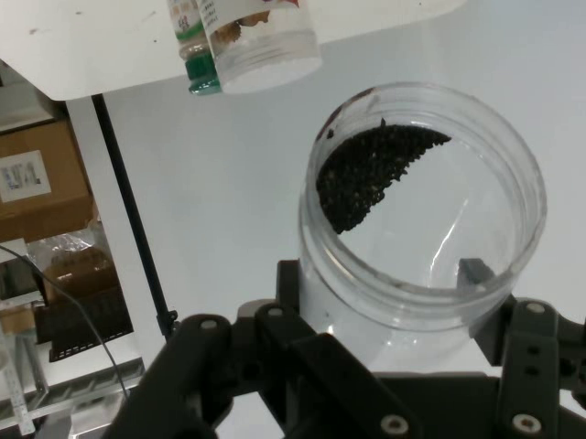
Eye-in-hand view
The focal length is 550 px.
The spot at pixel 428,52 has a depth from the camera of 1066 millimeters.
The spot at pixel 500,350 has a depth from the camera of 154 millimeters.
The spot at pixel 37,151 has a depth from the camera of 1212 millimeters.
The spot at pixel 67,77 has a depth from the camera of 635 millimeters.
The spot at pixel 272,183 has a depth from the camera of 1100 millimeters.
